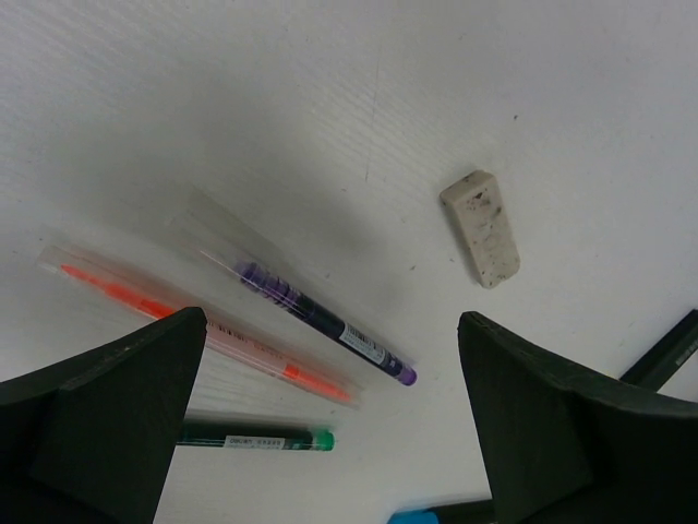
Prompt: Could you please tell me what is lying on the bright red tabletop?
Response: The surface is actually white, with pens and a pale block on it.

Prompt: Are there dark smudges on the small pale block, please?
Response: Yes, it has dark smudges.

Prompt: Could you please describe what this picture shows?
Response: Several pens or markers and a smudged, pale eraser-like block lie on a white surface, with two dark gripper fingers at the bottom of the view.

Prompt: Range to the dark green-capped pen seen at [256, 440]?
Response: 20 centimeters

